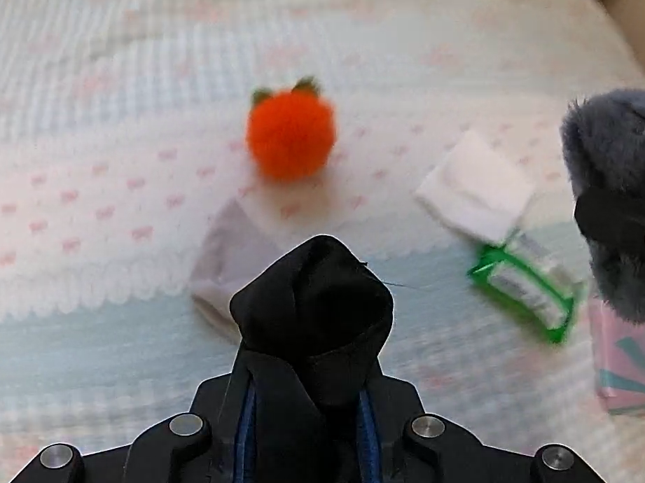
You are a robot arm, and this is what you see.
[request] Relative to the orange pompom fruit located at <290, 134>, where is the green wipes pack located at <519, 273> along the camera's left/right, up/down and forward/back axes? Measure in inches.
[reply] right 8.0, down 4.4 and forward 0.6
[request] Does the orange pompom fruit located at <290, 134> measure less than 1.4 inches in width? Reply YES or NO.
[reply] NO.
